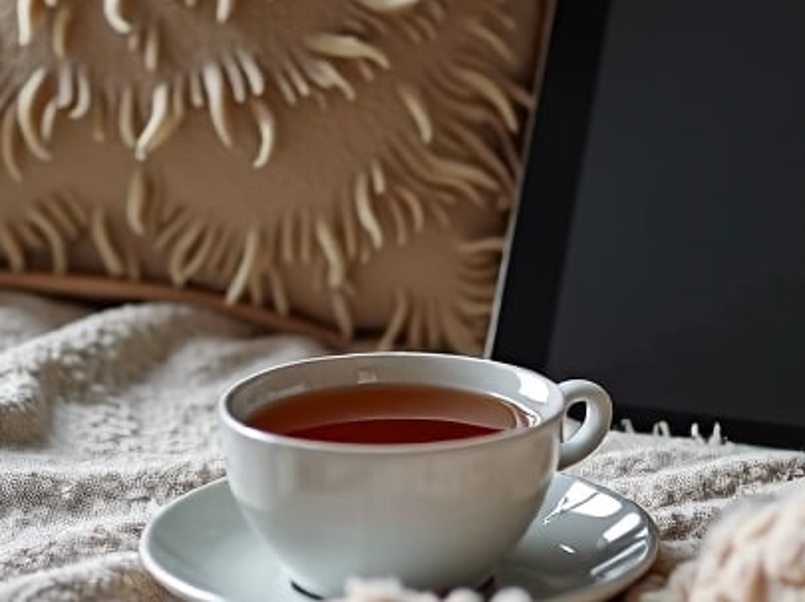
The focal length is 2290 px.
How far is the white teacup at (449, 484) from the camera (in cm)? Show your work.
Opposite edges: (222, 447), (609, 428)
True size ≈ 13.1 cm
Size in the image = sqrt((609 - 222)^2 + (447 - 428)^2) = 387 px
Depth = focal length * true size / size in the image = 2290 * 13.1 / 387 = 77.5 cm
